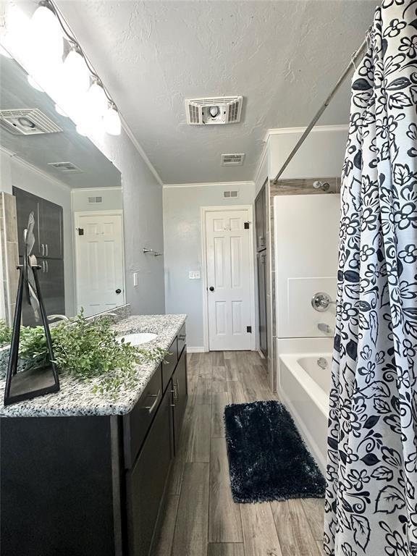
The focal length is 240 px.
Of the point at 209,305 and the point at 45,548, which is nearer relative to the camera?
the point at 45,548

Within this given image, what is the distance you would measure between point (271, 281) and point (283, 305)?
0.82 feet

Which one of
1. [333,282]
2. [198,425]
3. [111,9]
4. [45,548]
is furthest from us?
[333,282]

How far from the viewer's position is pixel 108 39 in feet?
4.25

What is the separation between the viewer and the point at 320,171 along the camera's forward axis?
225cm

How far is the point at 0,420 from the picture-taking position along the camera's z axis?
2.29ft

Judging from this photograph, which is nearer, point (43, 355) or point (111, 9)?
point (43, 355)

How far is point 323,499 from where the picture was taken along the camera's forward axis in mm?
1239

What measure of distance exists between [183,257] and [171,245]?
0.82 ft

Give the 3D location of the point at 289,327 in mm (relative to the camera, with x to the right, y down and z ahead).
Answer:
(759, 466, 2254)

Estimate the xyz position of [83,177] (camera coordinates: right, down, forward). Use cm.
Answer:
(-74, -59, 141)

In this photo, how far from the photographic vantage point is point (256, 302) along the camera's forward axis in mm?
3475

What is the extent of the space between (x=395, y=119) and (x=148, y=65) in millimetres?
1490

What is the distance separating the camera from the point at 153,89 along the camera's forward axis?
1652 mm

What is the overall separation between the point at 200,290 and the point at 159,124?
214 cm

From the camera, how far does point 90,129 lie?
1.54 m

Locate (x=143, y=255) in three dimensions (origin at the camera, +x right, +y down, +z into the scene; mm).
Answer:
(-681, -240, 2520)

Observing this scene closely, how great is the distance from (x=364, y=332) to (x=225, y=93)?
5.99 ft

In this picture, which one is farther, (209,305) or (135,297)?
(209,305)

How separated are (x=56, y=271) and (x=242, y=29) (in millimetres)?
1587

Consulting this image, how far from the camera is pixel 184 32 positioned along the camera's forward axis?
127 cm

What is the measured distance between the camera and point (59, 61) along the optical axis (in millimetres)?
1163

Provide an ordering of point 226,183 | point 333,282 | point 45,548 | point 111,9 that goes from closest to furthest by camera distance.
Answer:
1. point 45,548
2. point 111,9
3. point 333,282
4. point 226,183
